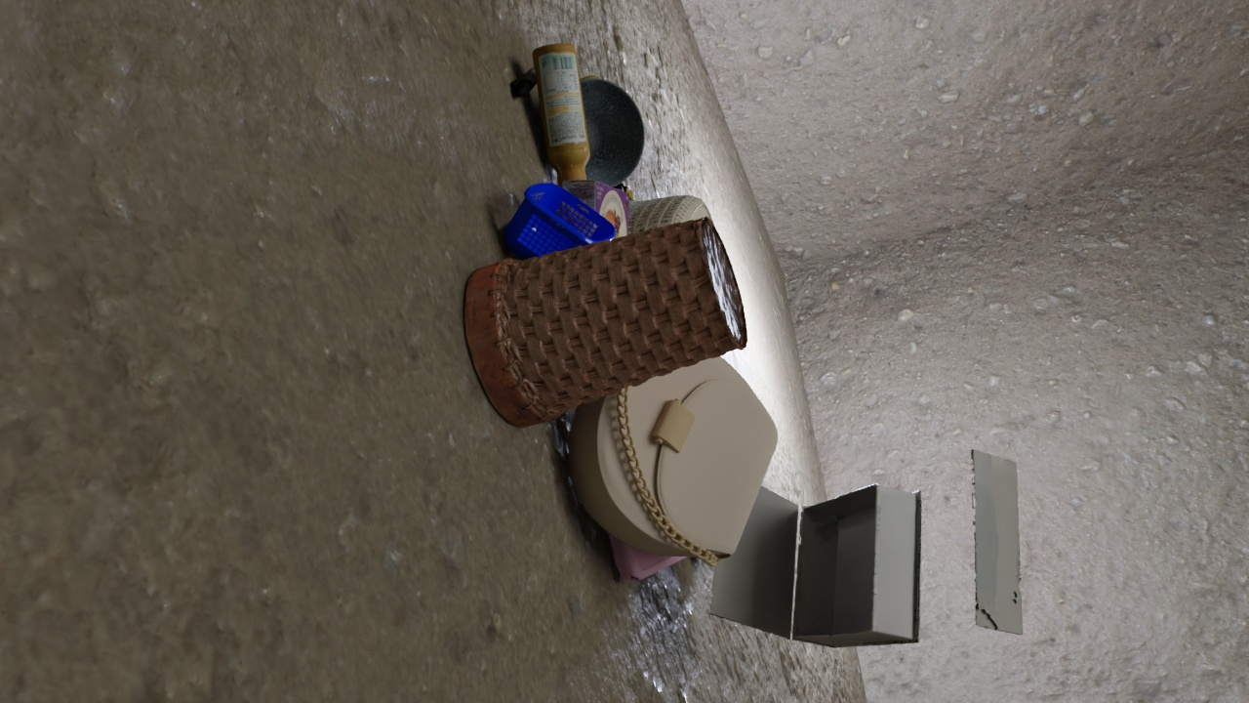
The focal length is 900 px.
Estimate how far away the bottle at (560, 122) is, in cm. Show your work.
Opposite edges: (553, 43), (573, 181)
Actual size ~ 16.6 cm
Size in pixels = sqrt((573 - 553)**2 + (181 - 43)**2) = 139 px
Distance from the camera = focal length * actual size / size in pixels = 900 * 16.6 / 139 = 107.5 cm
